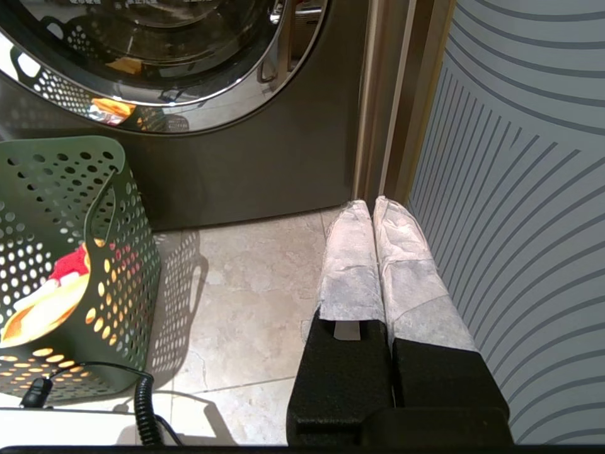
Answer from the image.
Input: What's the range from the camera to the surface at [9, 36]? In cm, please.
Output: roughly 61.3 centimeters
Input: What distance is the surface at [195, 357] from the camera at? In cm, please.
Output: roughly 81.6 centimeters
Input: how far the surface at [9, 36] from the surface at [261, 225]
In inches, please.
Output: roughly 22.8 inches
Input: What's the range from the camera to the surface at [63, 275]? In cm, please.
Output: roughly 80.5 centimeters
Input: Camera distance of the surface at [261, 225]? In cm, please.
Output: roughly 101.8 centimeters
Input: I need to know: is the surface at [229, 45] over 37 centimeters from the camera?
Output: yes
